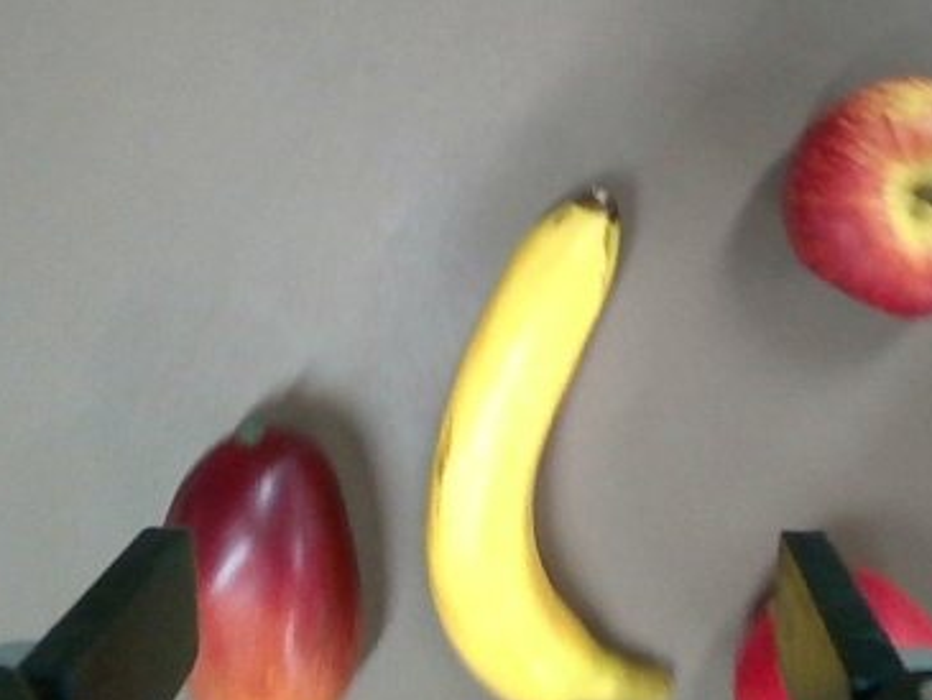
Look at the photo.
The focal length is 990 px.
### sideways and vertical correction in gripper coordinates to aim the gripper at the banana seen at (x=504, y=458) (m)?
Go 0.005 metres left and 0.036 metres down.

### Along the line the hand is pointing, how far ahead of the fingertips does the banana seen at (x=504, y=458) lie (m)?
0.165 metres forward.

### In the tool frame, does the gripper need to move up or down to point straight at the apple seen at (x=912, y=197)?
Go up.

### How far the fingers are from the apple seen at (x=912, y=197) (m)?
About 0.183 metres from the apple seen at (x=912, y=197).

